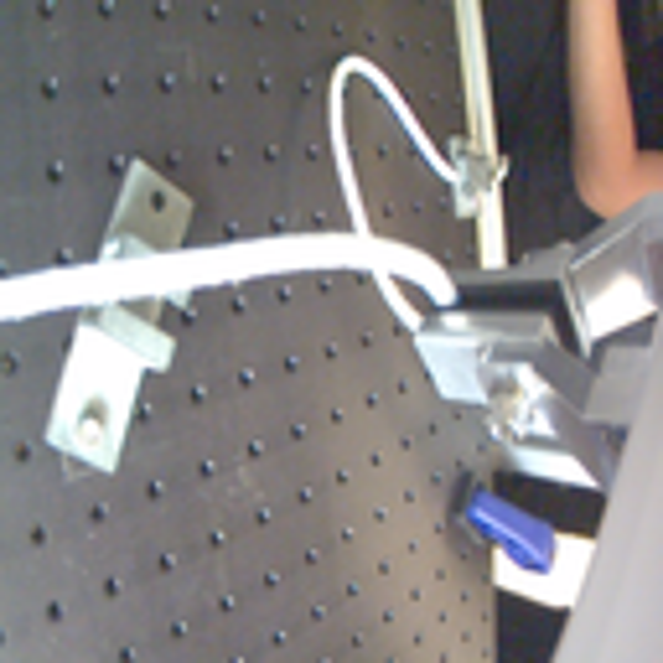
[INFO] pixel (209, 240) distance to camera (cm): 22.7
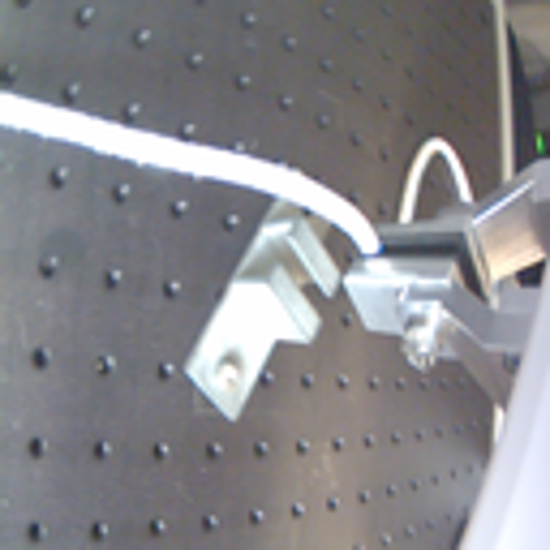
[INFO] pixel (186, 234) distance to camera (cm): 18.2
